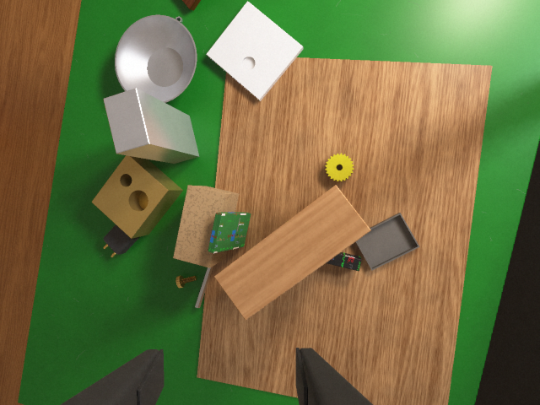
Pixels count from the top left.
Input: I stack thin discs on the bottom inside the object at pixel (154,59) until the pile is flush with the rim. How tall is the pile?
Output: 3 centimetres
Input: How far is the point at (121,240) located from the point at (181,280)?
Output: 12 centimetres
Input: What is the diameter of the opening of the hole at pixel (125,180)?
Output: 2 centimetres
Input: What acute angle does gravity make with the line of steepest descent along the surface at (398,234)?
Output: 90 deg
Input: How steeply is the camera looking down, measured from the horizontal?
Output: 80 deg
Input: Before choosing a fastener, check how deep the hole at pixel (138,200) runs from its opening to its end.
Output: 3 centimetres
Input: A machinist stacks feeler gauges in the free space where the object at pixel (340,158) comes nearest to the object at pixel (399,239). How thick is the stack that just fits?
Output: 8 centimetres
